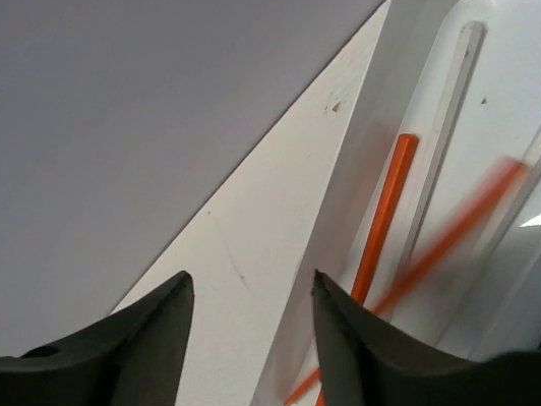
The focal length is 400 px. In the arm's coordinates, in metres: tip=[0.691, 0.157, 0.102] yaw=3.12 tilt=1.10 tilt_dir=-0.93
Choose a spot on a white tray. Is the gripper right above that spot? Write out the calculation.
White tray: at (539, 39)
Going straight down, the gripper lands at: (369, 263)
Error right in the picture ≈ 0.067 m
Error up in the picture ≈ 0.086 m
Picture right, in the arm's axes = (cos(yaw), sin(yaw)) = (cos(3.12), sin(3.12)) = (-1.000, 0.022)
Picture up, in the arm's axes = (-sin(yaw), cos(yaw)) = (-0.022, -1.000)
Move = error right × picture right + error up × picture up = 0.067 × (-1.000, 0.022) + 0.086 × (-0.022, -1.000) = (-0.069, -0.085) m
New position = tip + move = (0.691, 0.157) + (-0.069, -0.085) = (0.622, 0.072) m
Distance to move = √((-0.069)² + (-0.085)²) = 0.109 m
Lined up (within 0.02 m)? 0.109 ≥ 0.02, so no
